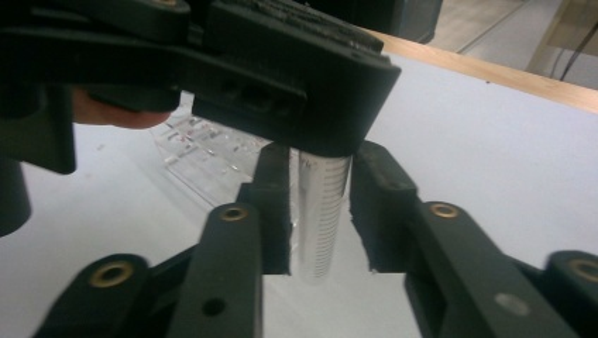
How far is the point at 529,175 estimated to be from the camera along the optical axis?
26.1cm

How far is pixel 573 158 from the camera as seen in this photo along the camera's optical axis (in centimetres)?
27.4

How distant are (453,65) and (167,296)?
0.49m

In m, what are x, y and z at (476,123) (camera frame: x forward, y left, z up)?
(0.315, -0.183, 0.047)

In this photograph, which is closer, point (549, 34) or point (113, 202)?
point (113, 202)

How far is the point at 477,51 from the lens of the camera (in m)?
1.98

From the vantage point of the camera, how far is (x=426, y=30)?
5.927 ft

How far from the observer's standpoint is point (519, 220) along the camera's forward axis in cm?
22.9

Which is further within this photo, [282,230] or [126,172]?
[126,172]

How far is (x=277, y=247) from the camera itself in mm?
78

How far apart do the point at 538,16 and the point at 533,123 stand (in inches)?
114.30

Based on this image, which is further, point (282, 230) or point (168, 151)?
point (168, 151)

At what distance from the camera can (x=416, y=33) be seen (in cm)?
171.6

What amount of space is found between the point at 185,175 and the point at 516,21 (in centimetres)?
294.9

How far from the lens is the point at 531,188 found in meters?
0.25

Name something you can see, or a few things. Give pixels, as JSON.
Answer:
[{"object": "tube", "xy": [320, 211]}, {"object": "clear rack", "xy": [205, 157]}]

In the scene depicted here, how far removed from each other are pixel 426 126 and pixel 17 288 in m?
0.36

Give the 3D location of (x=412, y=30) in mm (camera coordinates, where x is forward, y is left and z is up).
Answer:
(1655, -617, 753)
